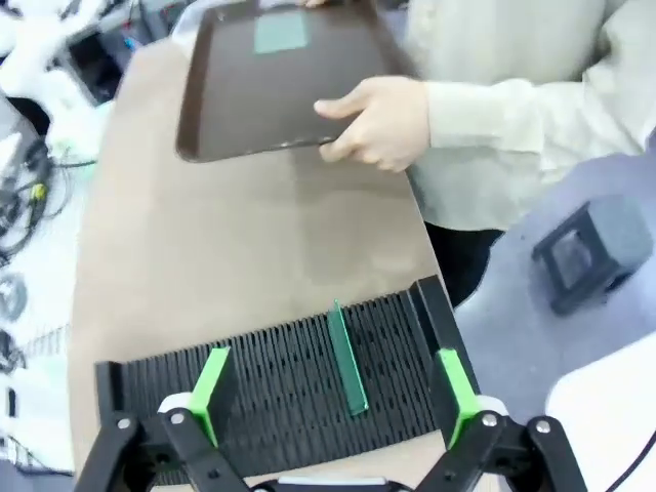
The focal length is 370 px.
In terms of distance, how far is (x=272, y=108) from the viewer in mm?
428

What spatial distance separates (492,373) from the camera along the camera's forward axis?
1198 millimetres

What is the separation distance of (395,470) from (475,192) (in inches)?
16.29

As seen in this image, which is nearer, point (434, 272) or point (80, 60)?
point (434, 272)

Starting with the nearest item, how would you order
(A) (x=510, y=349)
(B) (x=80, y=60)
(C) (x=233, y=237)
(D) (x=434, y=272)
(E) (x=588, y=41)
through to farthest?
(E) (x=588, y=41), (D) (x=434, y=272), (C) (x=233, y=237), (A) (x=510, y=349), (B) (x=80, y=60)

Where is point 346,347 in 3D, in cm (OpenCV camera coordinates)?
(2.0, 9.7, 37.7)

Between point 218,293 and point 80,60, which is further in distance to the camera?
point 80,60

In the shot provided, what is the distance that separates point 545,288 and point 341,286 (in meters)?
1.19

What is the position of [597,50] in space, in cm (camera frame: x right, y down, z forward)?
(29.8, -22.7, 27.9)

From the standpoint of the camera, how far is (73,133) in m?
0.84

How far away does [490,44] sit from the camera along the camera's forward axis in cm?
33.8

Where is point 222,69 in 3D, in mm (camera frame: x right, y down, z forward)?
(-152, -271, 471)

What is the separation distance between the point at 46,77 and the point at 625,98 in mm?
1178

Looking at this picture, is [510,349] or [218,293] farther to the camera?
[510,349]

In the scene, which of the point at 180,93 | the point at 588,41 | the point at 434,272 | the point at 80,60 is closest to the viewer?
the point at 588,41

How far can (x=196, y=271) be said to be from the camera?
1.732 ft

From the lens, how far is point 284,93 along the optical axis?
0.44 metres

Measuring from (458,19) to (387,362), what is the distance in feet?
1.38

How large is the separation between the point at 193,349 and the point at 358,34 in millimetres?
514

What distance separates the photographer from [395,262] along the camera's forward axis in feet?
1.63

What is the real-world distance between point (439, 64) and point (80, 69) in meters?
2.61

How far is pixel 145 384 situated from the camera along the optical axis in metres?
0.44

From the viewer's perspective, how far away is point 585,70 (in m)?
0.30
